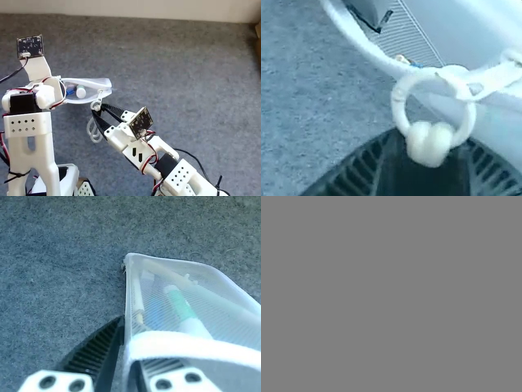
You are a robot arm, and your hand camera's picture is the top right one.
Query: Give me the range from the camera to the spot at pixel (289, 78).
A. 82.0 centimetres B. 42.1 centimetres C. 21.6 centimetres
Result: B. 42.1 centimetres
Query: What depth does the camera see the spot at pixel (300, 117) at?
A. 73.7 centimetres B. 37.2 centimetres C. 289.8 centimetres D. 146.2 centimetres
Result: B. 37.2 centimetres
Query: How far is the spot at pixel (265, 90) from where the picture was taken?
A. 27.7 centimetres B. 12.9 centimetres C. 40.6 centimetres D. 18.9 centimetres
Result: C. 40.6 centimetres
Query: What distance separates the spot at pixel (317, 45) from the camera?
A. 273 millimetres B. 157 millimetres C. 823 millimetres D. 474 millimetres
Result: D. 474 millimetres
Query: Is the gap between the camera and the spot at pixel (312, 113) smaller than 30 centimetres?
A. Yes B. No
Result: B. No
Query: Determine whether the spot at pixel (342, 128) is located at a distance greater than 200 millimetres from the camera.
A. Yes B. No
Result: A. Yes
